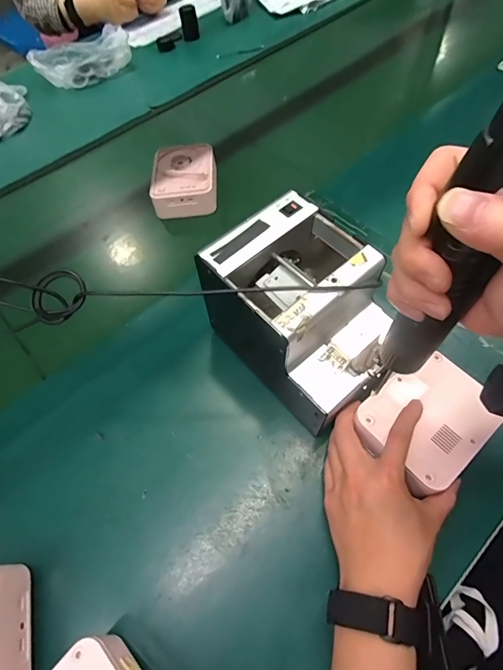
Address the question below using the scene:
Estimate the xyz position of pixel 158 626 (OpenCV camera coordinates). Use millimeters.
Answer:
(-82, 257, 335)

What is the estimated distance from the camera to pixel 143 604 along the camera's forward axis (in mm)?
344

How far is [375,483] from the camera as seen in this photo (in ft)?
1.023

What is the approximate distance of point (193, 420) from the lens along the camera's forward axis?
0.436 m

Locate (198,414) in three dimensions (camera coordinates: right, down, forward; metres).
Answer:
(-0.061, 0.092, 0.439)

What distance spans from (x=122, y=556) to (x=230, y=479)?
12.3cm

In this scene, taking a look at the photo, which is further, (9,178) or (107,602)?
(9,178)

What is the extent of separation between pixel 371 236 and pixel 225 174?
36.9 centimetres

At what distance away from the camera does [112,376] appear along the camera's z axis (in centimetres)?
46.9

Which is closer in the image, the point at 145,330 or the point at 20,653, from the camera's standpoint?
the point at 20,653

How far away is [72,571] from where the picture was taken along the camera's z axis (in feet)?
1.161

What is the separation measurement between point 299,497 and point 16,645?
0.865ft

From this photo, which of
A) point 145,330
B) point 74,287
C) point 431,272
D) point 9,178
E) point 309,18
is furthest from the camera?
point 309,18

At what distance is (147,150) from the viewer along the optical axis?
785 millimetres

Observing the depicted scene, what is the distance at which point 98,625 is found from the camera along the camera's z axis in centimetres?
33.8

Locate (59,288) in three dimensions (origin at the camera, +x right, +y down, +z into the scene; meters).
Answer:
(-0.273, -0.066, 0.541)

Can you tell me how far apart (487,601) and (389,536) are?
0.218m

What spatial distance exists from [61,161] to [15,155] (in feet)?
0.285

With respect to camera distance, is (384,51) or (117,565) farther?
(384,51)

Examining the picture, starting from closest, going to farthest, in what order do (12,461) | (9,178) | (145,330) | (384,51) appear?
(12,461) → (145,330) → (9,178) → (384,51)

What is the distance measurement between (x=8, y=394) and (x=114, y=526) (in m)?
0.220

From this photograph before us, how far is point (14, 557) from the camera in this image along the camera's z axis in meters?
0.352

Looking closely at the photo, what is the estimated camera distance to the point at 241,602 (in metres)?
0.343
